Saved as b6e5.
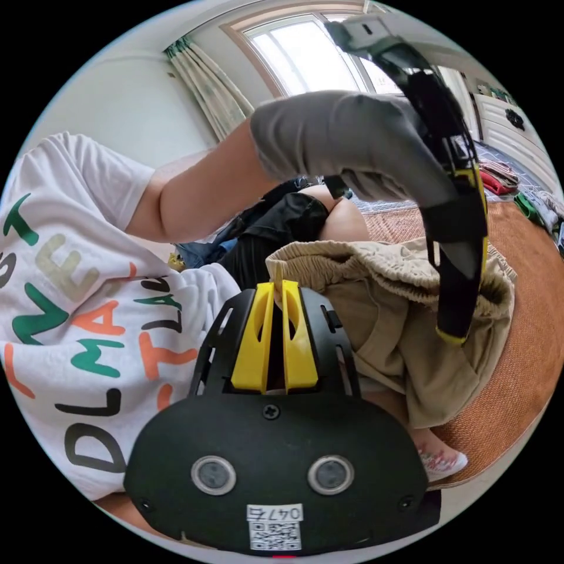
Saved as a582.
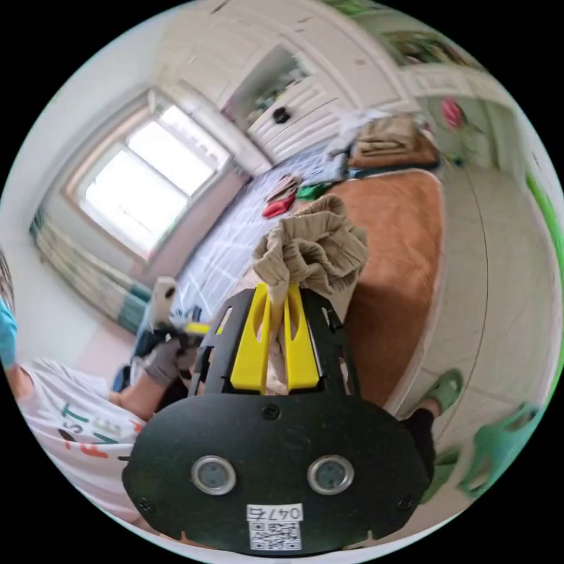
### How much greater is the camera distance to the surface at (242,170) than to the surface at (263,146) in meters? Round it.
About 0.51m.

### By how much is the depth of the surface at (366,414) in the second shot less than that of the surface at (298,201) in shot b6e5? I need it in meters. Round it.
0.23m.

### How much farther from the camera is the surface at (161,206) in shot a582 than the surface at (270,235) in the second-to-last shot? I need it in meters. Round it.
1.43m.

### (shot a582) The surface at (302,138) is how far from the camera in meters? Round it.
About 1.12m.

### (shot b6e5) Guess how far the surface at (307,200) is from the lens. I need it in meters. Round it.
About 0.27m.

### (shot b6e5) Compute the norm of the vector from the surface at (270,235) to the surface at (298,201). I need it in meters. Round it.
About 0.09m.

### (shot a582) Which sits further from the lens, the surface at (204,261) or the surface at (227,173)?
The surface at (227,173).

